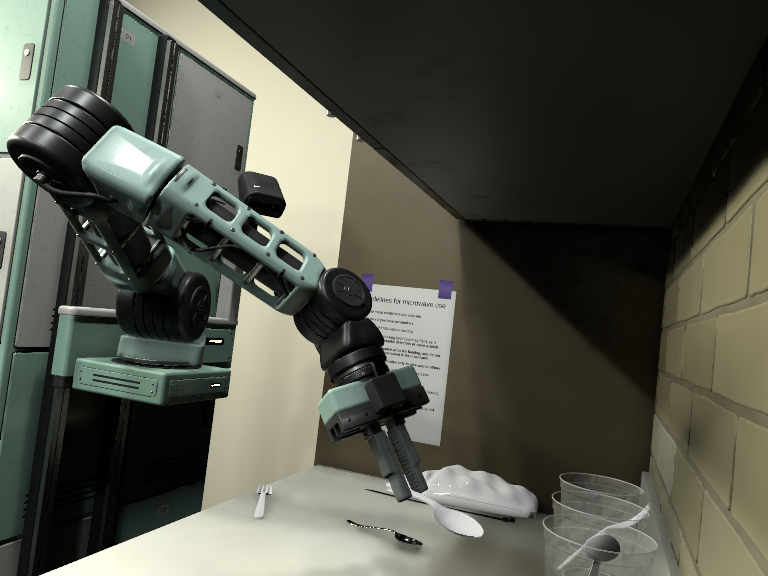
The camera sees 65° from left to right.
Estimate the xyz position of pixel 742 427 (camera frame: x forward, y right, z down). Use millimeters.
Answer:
(367, 218, 85)

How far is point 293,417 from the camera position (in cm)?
199.9

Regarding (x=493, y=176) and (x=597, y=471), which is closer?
(x=493, y=176)

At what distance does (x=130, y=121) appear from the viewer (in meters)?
1.101

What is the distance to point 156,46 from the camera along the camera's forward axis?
1.145m

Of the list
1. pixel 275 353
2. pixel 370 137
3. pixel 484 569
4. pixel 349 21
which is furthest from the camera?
pixel 275 353

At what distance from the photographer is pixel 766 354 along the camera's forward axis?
32.7 cm

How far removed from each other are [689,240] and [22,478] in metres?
1.037

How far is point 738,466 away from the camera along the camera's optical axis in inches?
14.49

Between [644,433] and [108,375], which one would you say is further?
[644,433]

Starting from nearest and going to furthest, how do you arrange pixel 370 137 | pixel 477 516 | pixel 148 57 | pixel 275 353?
pixel 370 137 < pixel 477 516 < pixel 148 57 < pixel 275 353

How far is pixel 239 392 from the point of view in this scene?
81.88 inches

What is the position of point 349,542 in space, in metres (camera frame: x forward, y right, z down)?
(0.828, -0.047, 0.349)

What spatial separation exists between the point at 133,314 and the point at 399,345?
49.6cm

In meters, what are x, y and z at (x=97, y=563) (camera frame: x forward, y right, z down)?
(0.677, -0.322, 0.309)

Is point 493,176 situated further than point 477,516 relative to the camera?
No

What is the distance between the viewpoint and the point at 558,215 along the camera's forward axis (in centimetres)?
103.0

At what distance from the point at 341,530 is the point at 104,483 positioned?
496 millimetres

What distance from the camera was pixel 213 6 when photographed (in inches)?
17.46

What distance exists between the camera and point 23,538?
96.3 centimetres

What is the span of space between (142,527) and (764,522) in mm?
1202

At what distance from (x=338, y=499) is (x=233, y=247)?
1.786 ft

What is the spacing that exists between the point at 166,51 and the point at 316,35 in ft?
2.619
